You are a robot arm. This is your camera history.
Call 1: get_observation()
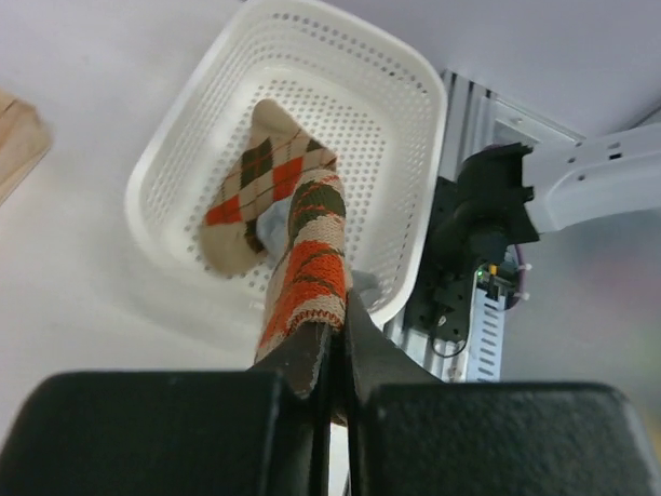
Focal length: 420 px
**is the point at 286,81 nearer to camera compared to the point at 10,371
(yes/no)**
no

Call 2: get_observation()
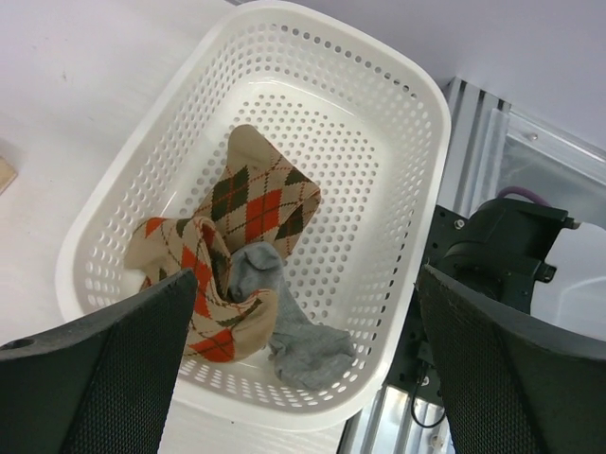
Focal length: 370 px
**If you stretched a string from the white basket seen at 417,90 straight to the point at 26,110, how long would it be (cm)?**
The direct distance between the white basket seen at 417,90 and the point at 26,110 works out to 38.2 centimeters.

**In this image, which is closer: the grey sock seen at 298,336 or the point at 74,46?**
Of the grey sock seen at 298,336 and the point at 74,46, the shallower in depth is the grey sock seen at 298,336.

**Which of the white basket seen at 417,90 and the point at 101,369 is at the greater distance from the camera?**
Checking the white basket seen at 417,90 against the point at 101,369, the farther from the camera turns out to be the white basket seen at 417,90.

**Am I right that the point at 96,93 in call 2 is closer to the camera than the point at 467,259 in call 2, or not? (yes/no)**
no

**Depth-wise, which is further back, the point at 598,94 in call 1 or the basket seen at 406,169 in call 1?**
Comparing how far the point at 598,94 in call 1 and the basket seen at 406,169 in call 1 are from the camera, the farther is the point at 598,94 in call 1.

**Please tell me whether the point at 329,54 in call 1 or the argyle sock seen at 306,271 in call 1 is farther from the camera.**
Comparing the argyle sock seen at 306,271 in call 1 and the point at 329,54 in call 1, the more distant object is the point at 329,54 in call 1.

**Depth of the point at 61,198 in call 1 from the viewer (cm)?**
The image puts the point at 61,198 in call 1 at a depth of 38.2 centimeters.

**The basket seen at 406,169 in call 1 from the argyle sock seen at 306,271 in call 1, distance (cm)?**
The distance of the basket seen at 406,169 in call 1 from the argyle sock seen at 306,271 in call 1 is about 36.5 centimeters.

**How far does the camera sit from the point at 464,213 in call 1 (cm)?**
Looking through the camera, the point at 464,213 in call 1 is about 36.7 centimeters away.

